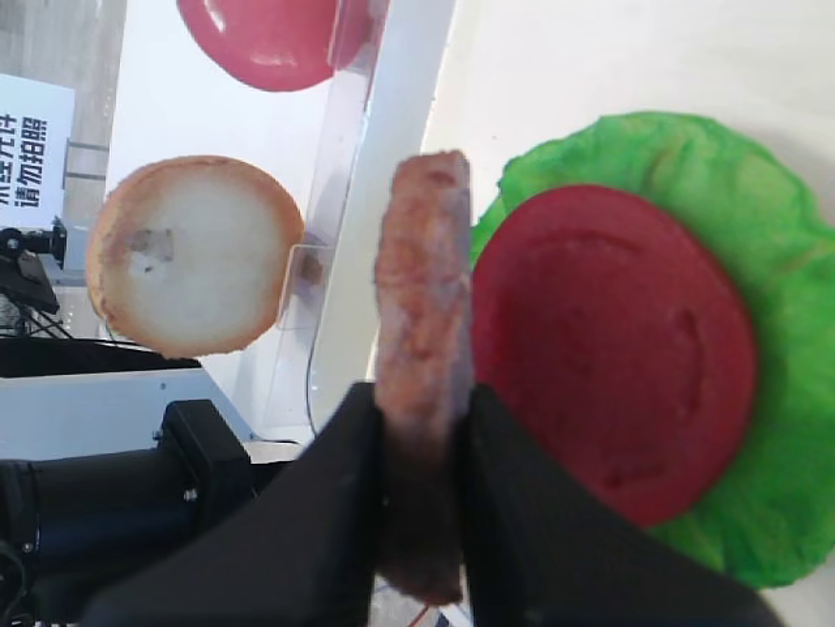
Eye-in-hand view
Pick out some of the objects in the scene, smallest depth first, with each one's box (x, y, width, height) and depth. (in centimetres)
1. green lettuce leaf: [472, 112, 363, 475]; 12.7 cm
2. red round slice: [474, 185, 281, 341]; 14.6 cm
3. red round slice: [177, 0, 194, 91]; 25.2 cm
4. bread bun: [86, 157, 218, 201]; 28.0 cm
5. clear plastic holder: [249, 0, 138, 444]; 30.3 cm

